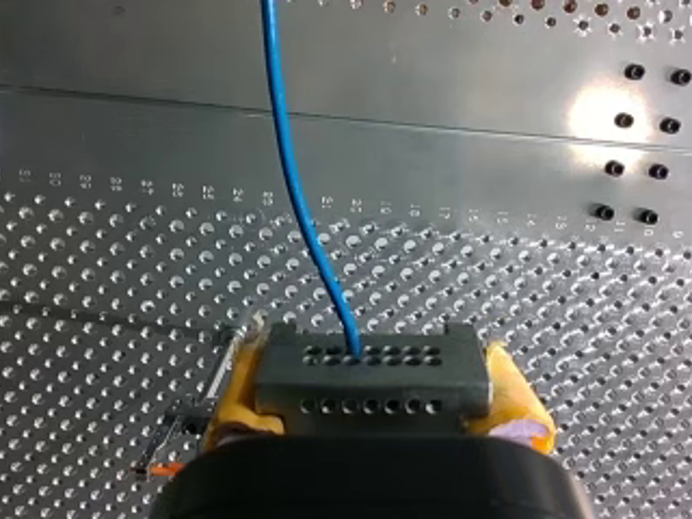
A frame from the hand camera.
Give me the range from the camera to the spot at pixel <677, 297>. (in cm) 45.5 centimeters
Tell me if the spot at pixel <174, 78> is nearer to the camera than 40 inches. yes
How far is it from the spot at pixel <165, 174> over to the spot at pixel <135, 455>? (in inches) 8.6 inches
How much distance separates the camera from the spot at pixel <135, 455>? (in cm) 49.8 centimeters
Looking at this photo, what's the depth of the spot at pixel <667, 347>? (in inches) 18.4 inches
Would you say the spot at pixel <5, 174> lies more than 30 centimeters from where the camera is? yes
